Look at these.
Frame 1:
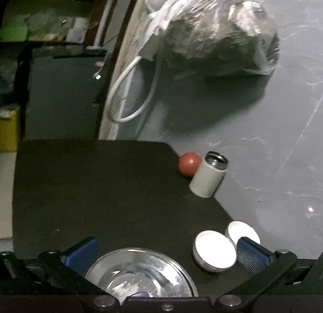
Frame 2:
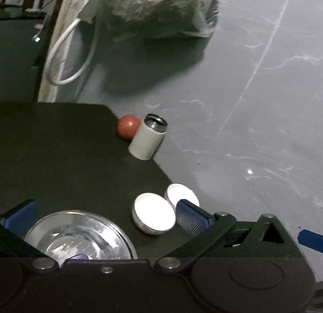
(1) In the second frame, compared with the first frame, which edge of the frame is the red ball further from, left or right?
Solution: Right.
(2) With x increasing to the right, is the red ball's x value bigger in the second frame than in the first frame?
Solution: No.
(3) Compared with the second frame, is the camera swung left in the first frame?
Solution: Yes.
